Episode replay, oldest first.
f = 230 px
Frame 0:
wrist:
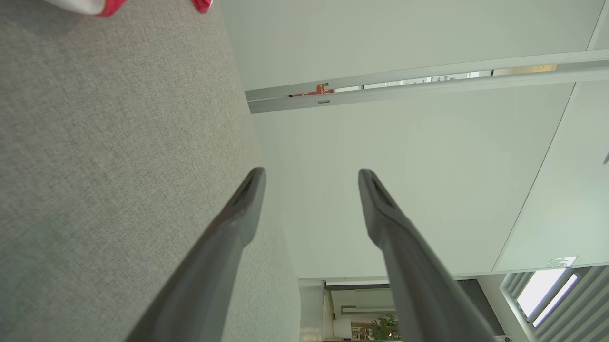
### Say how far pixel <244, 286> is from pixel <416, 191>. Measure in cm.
Straight line: 76.4 centimeters.

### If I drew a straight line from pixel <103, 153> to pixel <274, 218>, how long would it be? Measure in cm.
Close to 38.8 centimeters.

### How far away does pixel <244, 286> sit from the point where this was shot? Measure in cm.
Depth: 31.1 centimeters.

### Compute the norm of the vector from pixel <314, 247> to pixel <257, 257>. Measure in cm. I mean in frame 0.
Estimated: 78.4 centimeters.

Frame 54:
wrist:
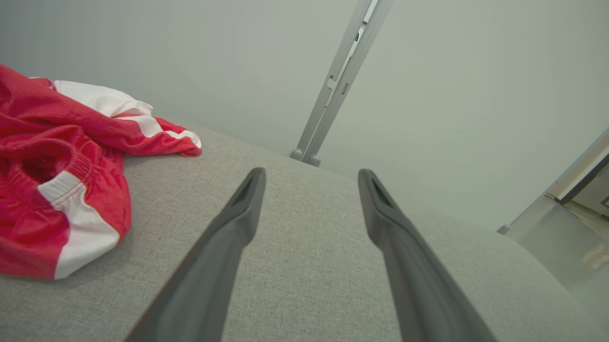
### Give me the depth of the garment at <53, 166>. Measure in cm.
About 19.1 centimeters.

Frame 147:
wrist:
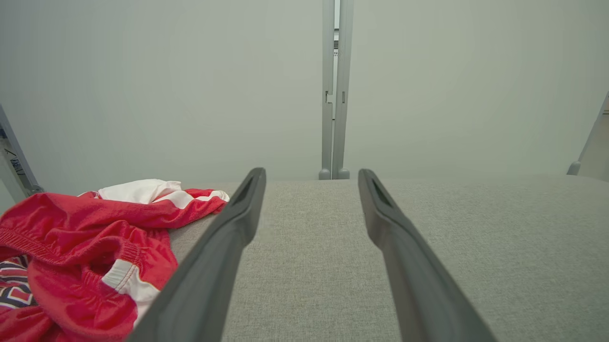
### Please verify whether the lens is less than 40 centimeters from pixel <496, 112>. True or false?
false

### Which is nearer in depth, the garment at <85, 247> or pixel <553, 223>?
The garment at <85, 247> is the nearer one.

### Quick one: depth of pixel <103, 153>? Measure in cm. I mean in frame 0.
14.1 centimeters, roughly.

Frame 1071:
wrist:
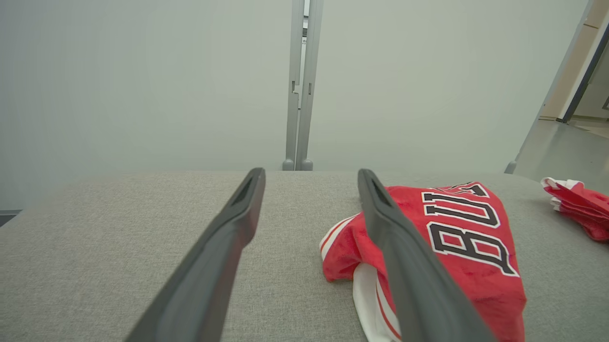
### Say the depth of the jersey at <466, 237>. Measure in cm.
18.9 centimeters, roughly.

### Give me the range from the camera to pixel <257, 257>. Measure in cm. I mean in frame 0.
Its depth is about 36.4 centimeters.

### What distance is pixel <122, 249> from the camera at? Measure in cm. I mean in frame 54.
That's 19.9 centimeters.

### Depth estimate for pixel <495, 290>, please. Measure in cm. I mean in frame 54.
Approximately 34.9 centimeters.

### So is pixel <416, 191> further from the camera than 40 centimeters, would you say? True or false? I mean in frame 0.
true

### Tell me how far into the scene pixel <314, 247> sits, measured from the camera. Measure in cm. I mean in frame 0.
About 109.7 centimeters from the camera.

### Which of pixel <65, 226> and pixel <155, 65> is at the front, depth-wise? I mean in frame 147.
It's pixel <65, 226>.

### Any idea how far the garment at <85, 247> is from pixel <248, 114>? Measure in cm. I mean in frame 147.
56.0 centimeters

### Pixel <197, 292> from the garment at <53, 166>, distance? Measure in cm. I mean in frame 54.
My estimate is 23.7 centimeters.

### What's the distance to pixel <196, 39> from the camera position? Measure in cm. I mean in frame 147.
Roughly 63.4 centimeters from the viewpoint.

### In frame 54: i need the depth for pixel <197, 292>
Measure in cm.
5.5 centimeters or so.

